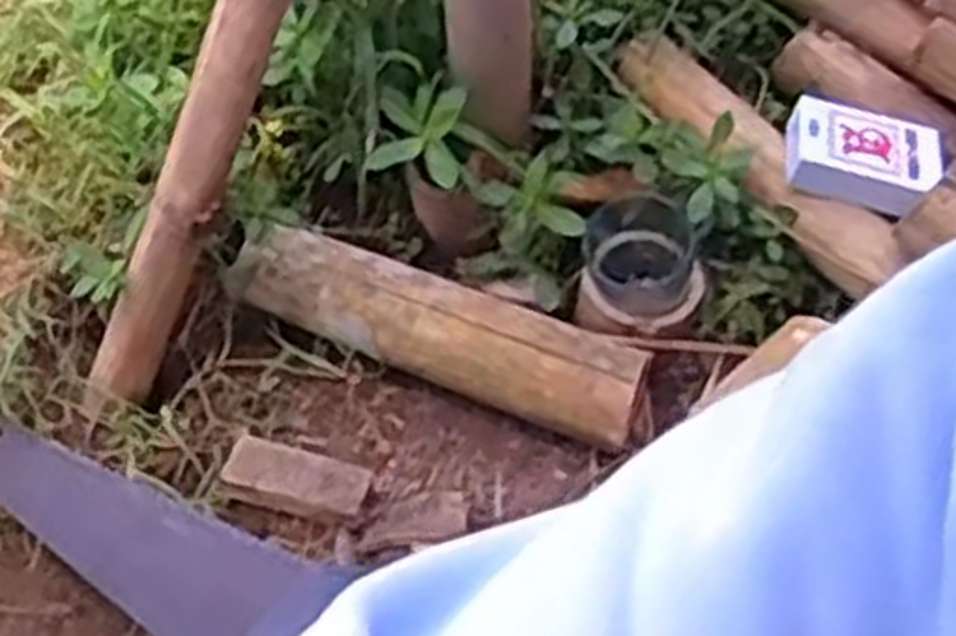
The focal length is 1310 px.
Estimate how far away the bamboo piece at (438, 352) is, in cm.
86.4
